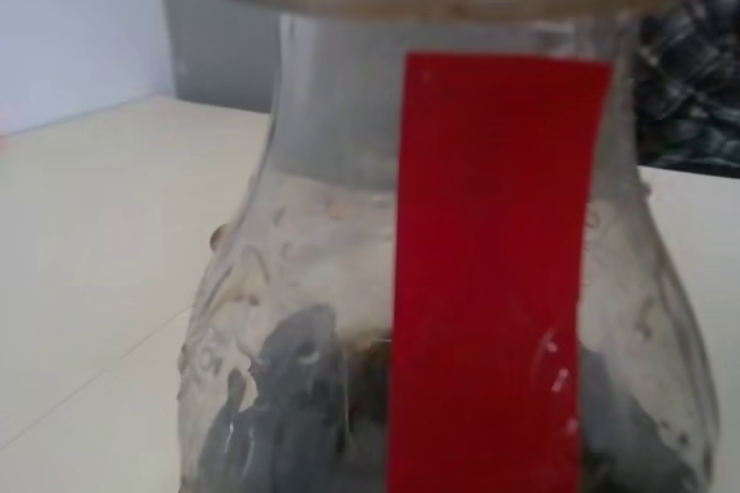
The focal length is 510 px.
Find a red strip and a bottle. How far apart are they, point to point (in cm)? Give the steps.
Red strip: at (498, 129), depth ≈ 7.1 cm
Bottle: at (444, 368), depth ≈ 6.4 cm
Gap across the image ≈ 3.3 cm
Depth gap = 7.1 - 6.4 = 0.7 cm
Distance = sqrt(gap across the image^2 + depth gap^2) = sqrt(3.3^2 + 0.7^2) = 3.4 cm
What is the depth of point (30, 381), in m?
0.232
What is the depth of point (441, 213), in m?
0.070
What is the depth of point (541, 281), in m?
0.068
